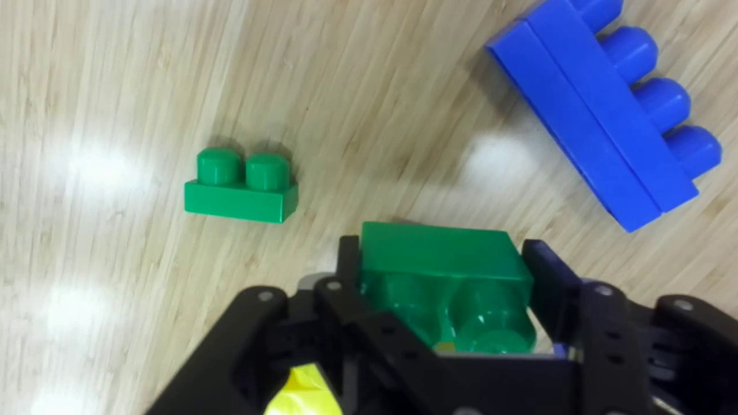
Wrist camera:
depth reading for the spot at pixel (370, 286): 153 mm
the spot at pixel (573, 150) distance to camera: 216 mm
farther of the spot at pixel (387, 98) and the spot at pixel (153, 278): the spot at pixel (153, 278)
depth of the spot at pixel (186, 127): 268 mm
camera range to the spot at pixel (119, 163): 284 mm
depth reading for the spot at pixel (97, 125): 274 mm
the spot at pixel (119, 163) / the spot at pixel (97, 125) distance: 27 mm
